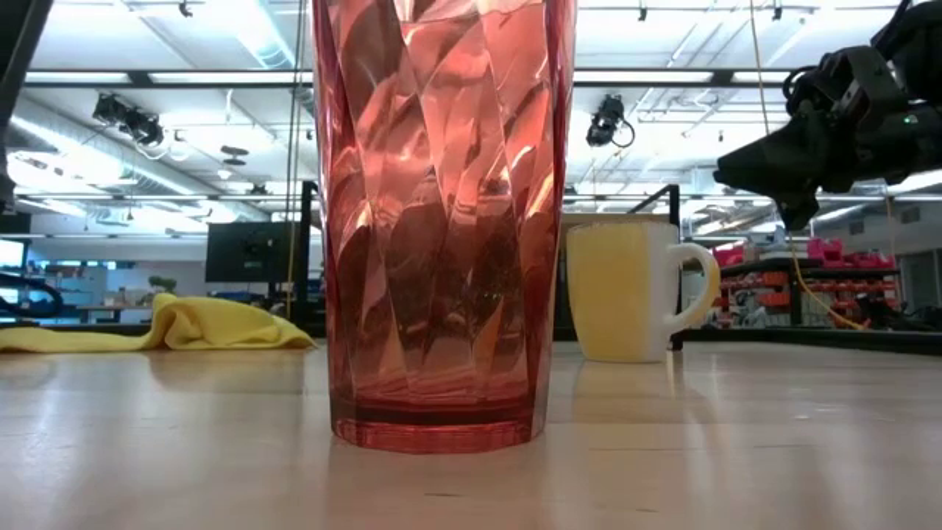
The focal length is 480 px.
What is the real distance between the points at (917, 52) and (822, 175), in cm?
11.5
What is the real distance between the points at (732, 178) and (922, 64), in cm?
16.1
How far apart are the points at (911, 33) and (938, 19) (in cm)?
1.6
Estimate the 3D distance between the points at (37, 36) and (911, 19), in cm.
75.2
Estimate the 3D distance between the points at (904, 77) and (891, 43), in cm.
3.5
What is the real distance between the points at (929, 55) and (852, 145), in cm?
10.9
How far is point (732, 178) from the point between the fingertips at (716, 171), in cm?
1.7
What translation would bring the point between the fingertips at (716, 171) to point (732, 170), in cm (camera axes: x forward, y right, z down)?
-1.6, 0.6, 0.2
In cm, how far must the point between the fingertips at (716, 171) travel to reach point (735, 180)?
2.0
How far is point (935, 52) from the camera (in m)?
0.382
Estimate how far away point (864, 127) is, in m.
0.337
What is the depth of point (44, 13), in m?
0.432
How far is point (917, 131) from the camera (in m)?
0.374
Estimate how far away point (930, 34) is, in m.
0.384
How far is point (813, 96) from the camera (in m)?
0.429
